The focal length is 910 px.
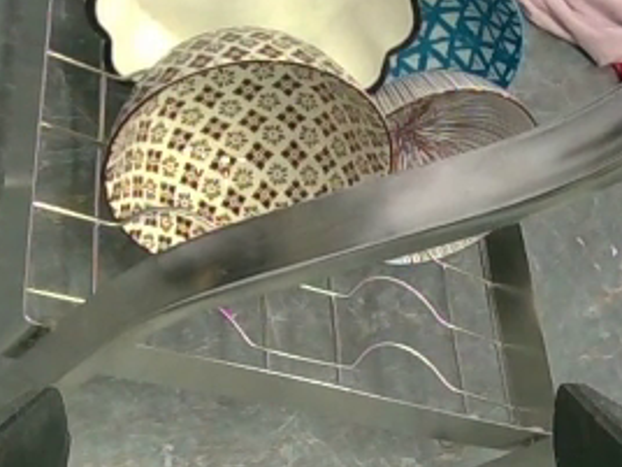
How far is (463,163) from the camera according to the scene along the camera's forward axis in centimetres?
21.5

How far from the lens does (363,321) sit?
0.505m

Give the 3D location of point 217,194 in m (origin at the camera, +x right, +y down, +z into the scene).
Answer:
(-0.038, -0.016, 0.368)

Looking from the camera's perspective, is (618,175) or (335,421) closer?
(618,175)

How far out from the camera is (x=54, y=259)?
0.396 metres

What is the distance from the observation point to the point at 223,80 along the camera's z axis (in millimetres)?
354

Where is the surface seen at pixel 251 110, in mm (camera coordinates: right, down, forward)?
(-23, -48, 360)

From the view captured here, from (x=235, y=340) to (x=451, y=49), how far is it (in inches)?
7.27

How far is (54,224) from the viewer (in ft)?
1.326

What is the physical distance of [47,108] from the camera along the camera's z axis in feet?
1.418

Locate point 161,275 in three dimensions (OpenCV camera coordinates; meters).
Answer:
(-0.042, 0.012, 0.252)

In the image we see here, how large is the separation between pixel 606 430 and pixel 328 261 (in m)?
0.117

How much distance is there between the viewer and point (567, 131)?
20.1 cm

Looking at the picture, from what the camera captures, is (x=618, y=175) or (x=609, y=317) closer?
(x=618, y=175)

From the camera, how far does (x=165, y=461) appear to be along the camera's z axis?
0.385m

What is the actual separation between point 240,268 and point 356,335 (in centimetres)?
26.4

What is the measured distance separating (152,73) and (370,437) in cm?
22.3

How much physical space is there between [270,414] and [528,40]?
49.6cm

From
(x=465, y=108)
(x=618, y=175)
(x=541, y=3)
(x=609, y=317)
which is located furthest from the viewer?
(x=541, y=3)

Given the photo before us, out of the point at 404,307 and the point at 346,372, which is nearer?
the point at 346,372

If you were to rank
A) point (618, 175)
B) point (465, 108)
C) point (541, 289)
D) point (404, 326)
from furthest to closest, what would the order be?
point (541, 289) → point (404, 326) → point (465, 108) → point (618, 175)

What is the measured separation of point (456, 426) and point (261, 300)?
0.390 ft

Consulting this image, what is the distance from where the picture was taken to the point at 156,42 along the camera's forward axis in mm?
404
